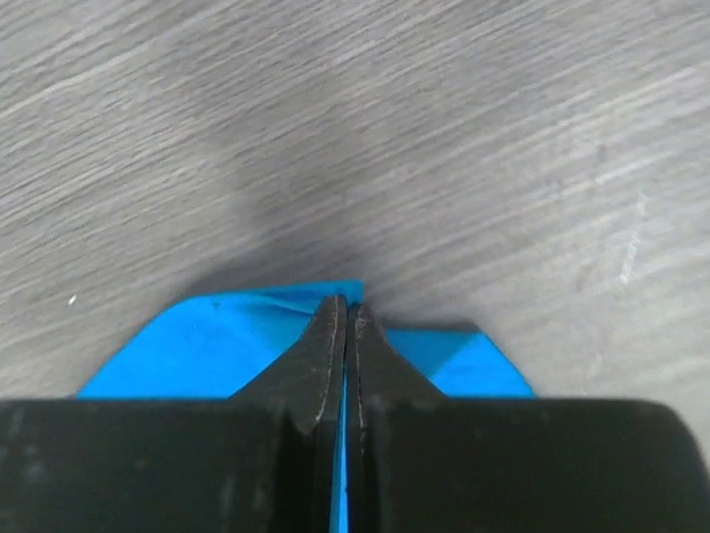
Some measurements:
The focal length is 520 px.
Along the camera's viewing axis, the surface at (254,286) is 17.8 cm out.
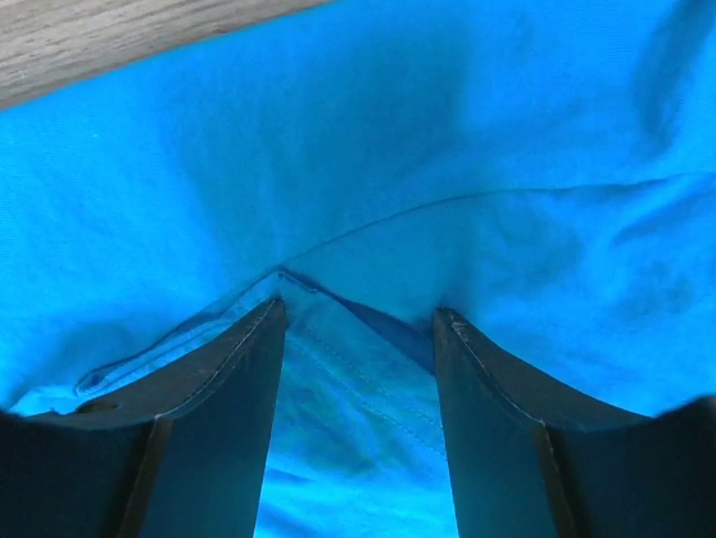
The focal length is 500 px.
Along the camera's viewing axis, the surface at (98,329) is 16.6 cm out.
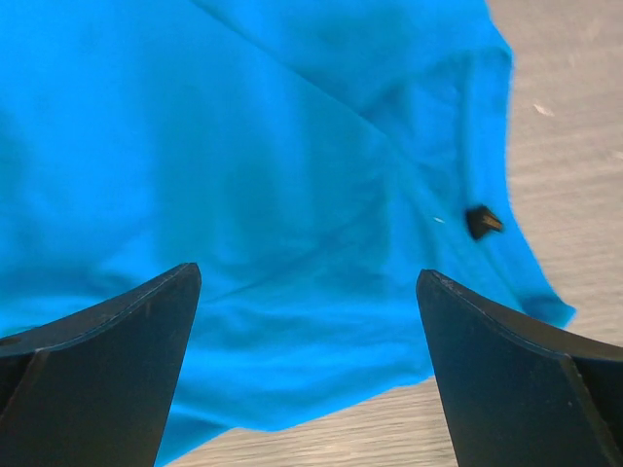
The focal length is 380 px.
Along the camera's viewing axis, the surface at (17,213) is 18.6 cm out.
